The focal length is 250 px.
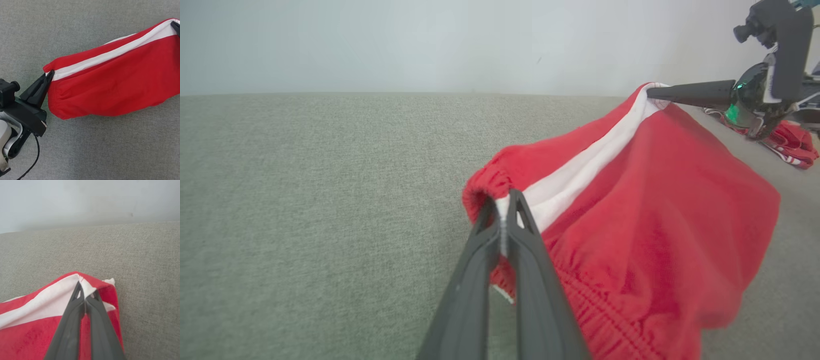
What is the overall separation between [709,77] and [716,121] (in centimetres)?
41.1

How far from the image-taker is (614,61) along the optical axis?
53.0 cm

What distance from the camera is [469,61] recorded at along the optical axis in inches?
16.73

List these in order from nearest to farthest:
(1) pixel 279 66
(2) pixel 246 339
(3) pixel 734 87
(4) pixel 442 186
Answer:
(2) pixel 246 339 → (4) pixel 442 186 → (3) pixel 734 87 → (1) pixel 279 66

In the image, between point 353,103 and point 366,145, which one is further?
point 353,103

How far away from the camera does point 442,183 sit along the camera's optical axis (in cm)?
17.4

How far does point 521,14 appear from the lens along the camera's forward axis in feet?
1.312

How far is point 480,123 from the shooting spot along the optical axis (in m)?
0.242

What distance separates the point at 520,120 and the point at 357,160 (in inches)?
6.48

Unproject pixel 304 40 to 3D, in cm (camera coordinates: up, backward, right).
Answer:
(21.1, -31.9, -27.6)

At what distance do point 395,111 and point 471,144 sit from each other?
0.296ft

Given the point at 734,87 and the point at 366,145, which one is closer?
the point at 366,145

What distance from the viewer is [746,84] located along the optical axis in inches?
8.30

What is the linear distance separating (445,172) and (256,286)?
0.122 meters

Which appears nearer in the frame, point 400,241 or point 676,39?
point 400,241

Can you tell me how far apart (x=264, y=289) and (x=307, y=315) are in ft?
0.088

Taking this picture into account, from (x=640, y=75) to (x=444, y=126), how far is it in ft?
1.908

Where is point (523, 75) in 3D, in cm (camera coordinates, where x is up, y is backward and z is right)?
(23.1, -48.0, 4.8)

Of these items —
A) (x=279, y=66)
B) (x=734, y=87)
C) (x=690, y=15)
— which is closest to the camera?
(x=734, y=87)

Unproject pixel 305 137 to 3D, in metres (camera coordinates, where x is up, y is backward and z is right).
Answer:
(0.042, -0.185, -0.155)

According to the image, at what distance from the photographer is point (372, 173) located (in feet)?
0.553

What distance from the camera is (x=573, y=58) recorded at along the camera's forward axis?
490 millimetres

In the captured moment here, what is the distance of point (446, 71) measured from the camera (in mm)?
425
